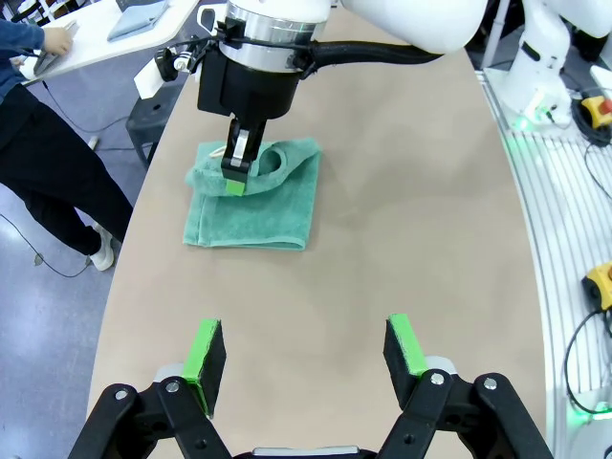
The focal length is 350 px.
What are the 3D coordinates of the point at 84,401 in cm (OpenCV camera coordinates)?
(-96.7, 72.7, 118.3)

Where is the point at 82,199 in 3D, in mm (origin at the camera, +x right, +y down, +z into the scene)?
(-733, -120, 979)

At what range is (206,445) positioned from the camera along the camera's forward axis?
0.073 meters

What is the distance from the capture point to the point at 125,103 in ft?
6.639

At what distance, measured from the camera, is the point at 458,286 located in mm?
407

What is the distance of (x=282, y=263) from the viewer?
443 millimetres

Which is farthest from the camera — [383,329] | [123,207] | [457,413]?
[123,207]

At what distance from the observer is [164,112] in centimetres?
129.3

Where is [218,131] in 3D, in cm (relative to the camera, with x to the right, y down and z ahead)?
(-14.8, -17.9, 56.5)

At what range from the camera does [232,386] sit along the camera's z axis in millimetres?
375

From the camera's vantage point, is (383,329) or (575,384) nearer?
(383,329)

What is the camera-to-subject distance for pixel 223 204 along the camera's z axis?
1.604 feet

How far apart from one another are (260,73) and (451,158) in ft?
1.165

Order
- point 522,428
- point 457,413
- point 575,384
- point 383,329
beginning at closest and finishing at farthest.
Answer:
1. point 522,428
2. point 457,413
3. point 383,329
4. point 575,384

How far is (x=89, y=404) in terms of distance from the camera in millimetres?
367

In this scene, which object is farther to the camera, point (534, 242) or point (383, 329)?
point (534, 242)

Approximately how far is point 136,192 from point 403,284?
161.9cm

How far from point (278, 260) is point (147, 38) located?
2.600 ft

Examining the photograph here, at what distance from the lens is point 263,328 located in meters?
0.405

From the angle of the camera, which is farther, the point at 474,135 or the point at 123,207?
the point at 123,207

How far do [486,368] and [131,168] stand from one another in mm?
1894

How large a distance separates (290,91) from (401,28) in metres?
0.115

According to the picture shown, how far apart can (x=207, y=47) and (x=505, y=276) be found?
441mm
